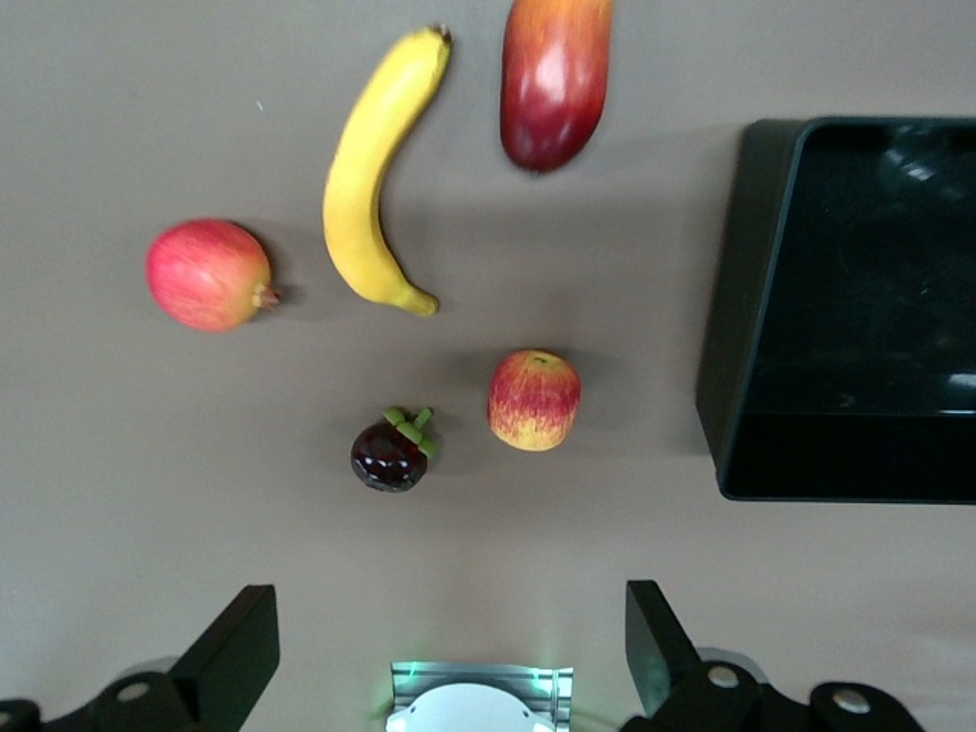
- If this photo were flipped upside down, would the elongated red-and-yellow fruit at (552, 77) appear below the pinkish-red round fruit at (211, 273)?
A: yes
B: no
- A
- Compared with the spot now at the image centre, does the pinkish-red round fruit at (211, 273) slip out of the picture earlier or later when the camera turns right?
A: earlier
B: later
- A
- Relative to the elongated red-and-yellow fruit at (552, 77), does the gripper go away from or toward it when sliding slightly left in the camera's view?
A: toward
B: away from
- B
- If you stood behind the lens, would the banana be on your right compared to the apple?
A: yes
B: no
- B
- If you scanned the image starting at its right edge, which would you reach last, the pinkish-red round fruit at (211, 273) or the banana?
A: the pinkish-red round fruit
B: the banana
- A
